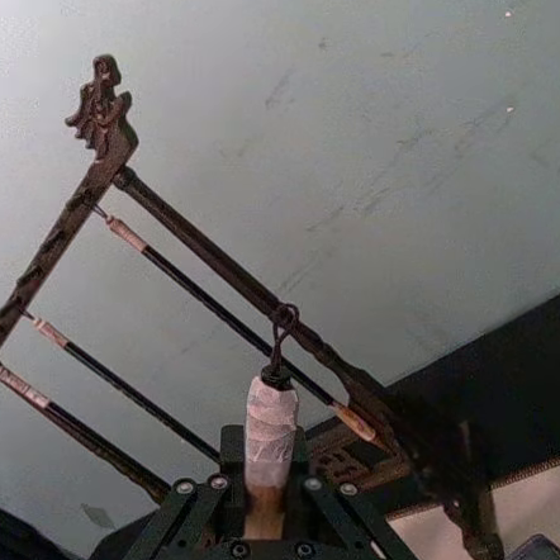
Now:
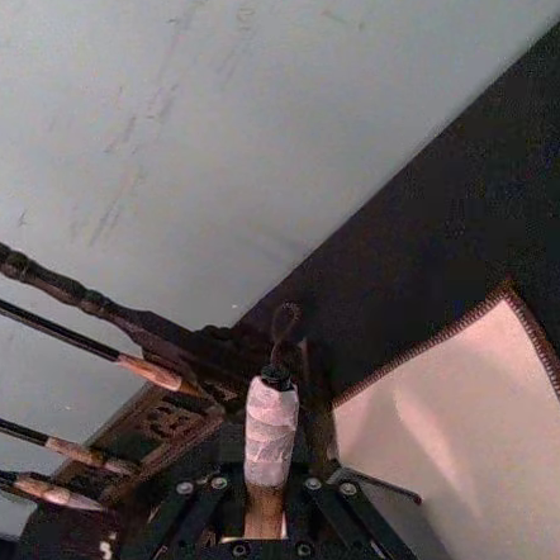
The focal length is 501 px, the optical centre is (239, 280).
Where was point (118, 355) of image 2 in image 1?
[332, 400]
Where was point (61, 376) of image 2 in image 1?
[190, 412]
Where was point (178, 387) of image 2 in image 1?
[372, 438]
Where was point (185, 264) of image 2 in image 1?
[342, 334]
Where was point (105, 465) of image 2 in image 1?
hidden
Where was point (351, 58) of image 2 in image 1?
[543, 192]
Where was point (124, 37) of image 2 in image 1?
[357, 147]
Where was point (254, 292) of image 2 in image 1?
[395, 370]
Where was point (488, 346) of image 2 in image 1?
out of view
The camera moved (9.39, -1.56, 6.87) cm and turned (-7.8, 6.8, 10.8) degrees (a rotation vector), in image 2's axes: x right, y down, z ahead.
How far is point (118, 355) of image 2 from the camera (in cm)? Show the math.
Match in image 1: (332, 400)
Lens distortion: small
With the camera's turn undone = (332, 400) rotated by (7.8, -6.8, -10.8) degrees = (284, 315)
Parallax in x = 284 - 118 = 166 px
Pixels from centre = 284 - 239 = 45 px
Depth = (focal length * move right - pixels from centre * move ahead) / parallax = (501 * 9.39 - 45 * 6.87) / 166 = (4704.39 - 309.15) / 166 = 4395.24 / 166 = 26.5 cm
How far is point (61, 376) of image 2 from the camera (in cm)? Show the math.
Match in image 1: (190, 412)
Lens distortion: small
With the camera's turn undone = (190, 412) rotated by (7.8, -6.8, -10.8) degrees = (151, 355)
Parallax in x = 151 - 61 = 90 px
Pixels from centre = 151 - 239 = -88 px
Depth = (focal length * move right - pixels from centre * move ahead) / parallax = (501 * 9.39 - (-88) * 6.87) / 90 = (4704.39 - (-604.56)) / 90 = 5308.95 / 90 = 59.0 cm
